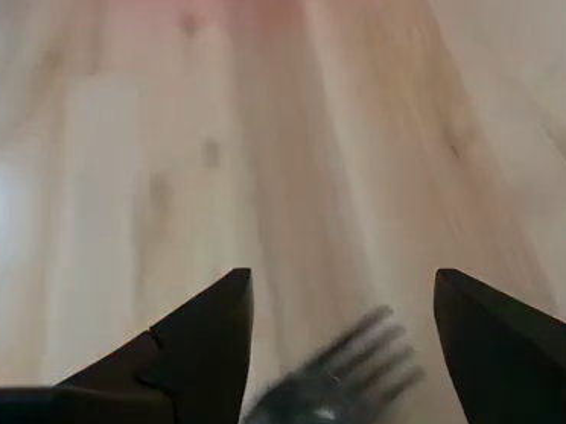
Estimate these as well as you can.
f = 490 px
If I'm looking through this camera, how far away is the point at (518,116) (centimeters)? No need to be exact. Approx. 14 cm.
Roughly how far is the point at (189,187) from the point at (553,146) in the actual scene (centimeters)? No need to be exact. Approx. 12 cm.
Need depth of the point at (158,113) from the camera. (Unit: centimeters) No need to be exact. Approx. 21 cm.
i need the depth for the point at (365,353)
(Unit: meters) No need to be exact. Approx. 0.14 m.
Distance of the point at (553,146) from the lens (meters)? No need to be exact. Approx. 0.14 m.
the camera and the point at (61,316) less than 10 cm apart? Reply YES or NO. NO.
